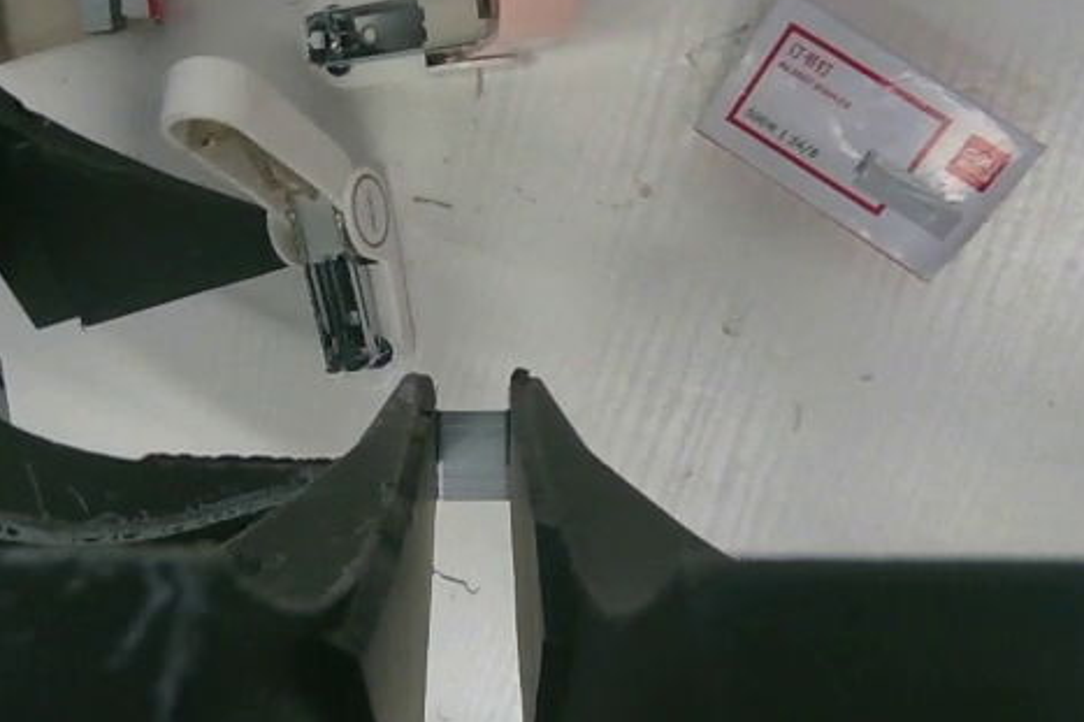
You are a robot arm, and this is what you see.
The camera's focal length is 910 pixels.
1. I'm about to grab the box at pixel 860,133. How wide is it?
I'd say 3.7 centimetres.
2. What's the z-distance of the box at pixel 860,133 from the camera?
Close to 20.9 centimetres.
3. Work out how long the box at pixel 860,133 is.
6.5 centimetres, roughly.
